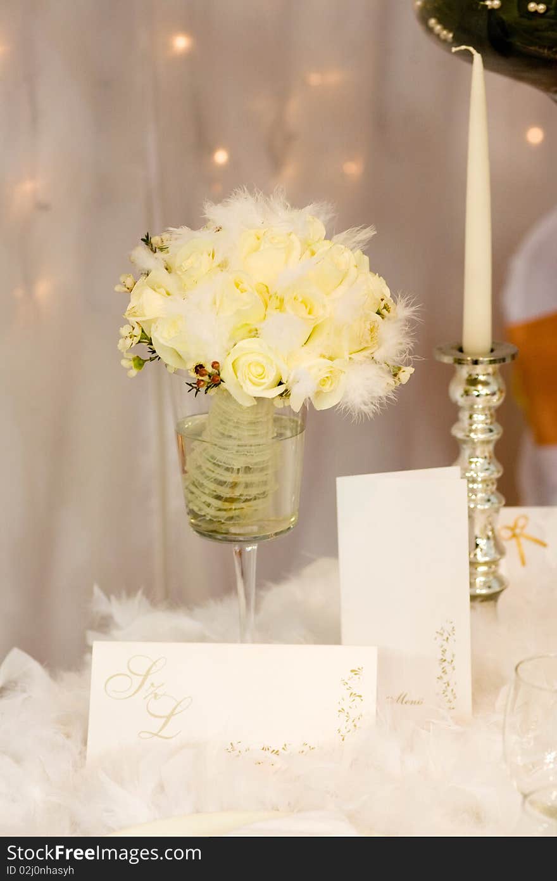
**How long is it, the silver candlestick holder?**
0.200 m

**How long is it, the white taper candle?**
0.241 m

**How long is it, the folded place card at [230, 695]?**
0.202 m

